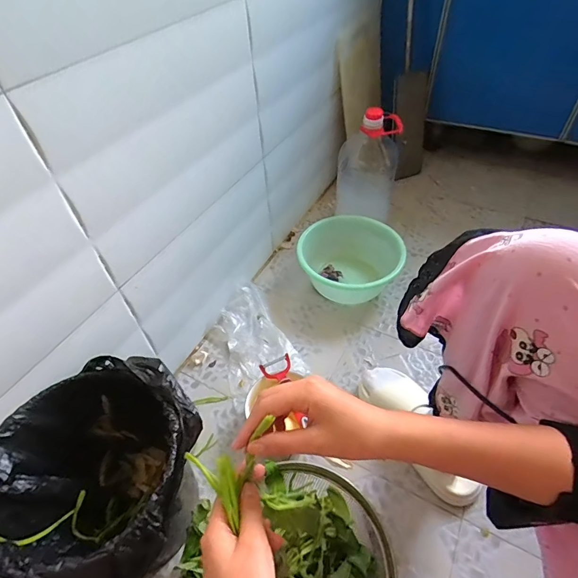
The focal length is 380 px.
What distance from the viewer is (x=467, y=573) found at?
1.936 feet

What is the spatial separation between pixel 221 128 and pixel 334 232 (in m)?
0.392

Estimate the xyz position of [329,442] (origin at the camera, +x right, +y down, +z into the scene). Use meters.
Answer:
(0.033, 0.124, 0.305)

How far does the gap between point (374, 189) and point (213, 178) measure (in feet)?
1.638

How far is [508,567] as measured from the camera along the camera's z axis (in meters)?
0.591

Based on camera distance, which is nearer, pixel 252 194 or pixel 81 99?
pixel 81 99

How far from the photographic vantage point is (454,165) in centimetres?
150.5

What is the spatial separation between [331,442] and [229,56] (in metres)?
0.723

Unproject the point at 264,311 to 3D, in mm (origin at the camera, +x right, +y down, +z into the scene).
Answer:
(-62, 56, 947)

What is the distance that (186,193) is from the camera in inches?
35.62

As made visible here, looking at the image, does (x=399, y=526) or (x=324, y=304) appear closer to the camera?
(x=399, y=526)

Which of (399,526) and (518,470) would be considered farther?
(399,526)

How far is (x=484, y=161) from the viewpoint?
1.554 metres

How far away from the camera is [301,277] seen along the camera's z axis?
103.5cm

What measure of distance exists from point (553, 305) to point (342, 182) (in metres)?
0.846

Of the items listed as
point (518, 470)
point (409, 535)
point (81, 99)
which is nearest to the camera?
point (518, 470)

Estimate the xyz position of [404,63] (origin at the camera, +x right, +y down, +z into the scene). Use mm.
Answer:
(401, -784, 1311)

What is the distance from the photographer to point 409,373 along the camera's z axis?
2.762 feet

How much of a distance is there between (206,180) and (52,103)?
12.86 inches

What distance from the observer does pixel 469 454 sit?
0.310 metres

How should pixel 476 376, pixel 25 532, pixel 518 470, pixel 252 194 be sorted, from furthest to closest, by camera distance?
pixel 252 194, pixel 25 532, pixel 476 376, pixel 518 470

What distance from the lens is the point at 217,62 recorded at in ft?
2.406

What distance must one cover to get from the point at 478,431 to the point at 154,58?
2.708 feet
